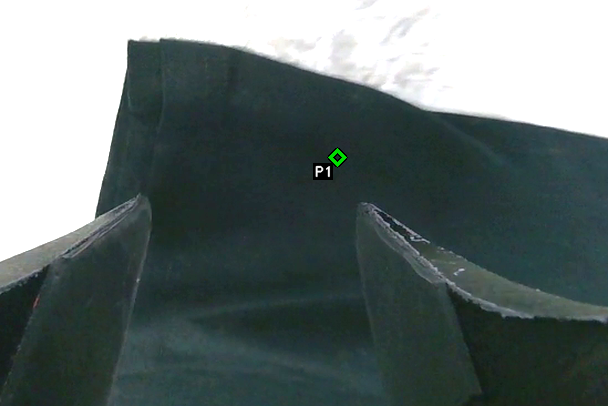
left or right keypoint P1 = Right.
